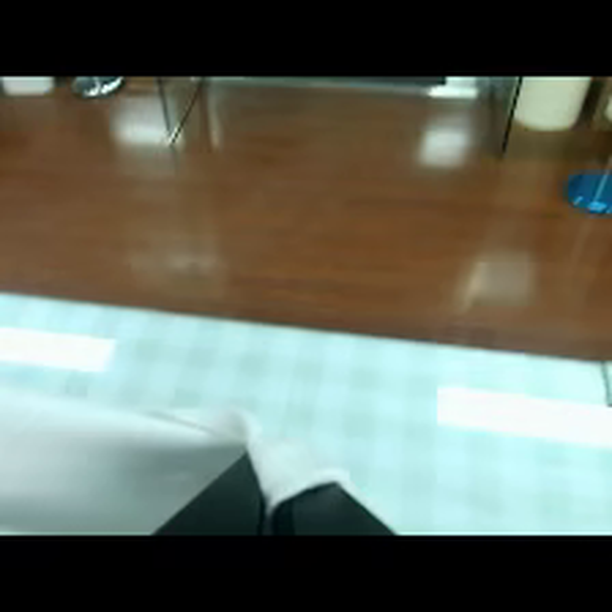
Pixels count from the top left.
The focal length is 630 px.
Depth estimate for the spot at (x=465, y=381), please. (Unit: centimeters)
84.1 cm from the camera.
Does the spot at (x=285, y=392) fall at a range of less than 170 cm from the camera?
Yes
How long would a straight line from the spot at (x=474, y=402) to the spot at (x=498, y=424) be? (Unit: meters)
roughly 0.042 m
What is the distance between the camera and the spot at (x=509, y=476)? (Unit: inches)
Roughly 29.5 in.
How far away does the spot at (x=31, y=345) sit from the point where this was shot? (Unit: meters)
0.908 m.
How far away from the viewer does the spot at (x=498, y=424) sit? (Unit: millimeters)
It's 796 mm away.
